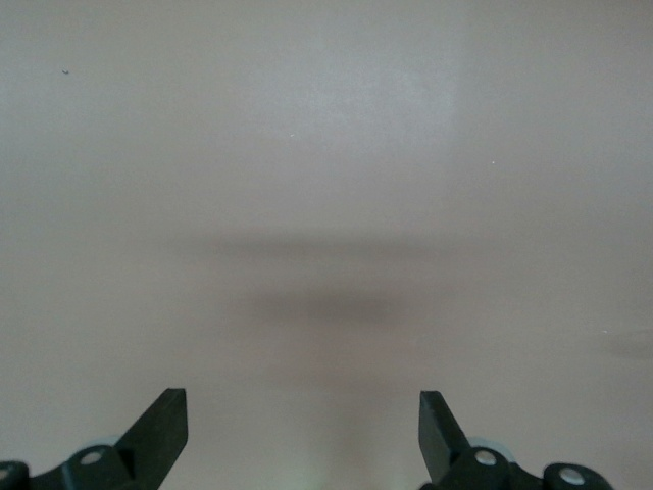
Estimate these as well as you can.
i need the depth for point (568, 448)
Answer:
Roughly 629mm.
Estimate the camera's range to point (578, 394).
Answer:
Roughly 608mm.
nearer the camera? point (251, 394) or point (350, 173)
Answer:
Point (350, 173).
How far is point (312, 274) from where the picture was taken?
Answer:
Roughly 577mm.
Distance of point (97, 198) from camera < 1000mm? Answer yes or no.
Answer:
Yes.
How much distance lies between point (578, 394) and point (312, 274), point to point?
Answer:
Roughly 452mm.
depth of point (194, 170)
Answer:
Roughly 549mm.
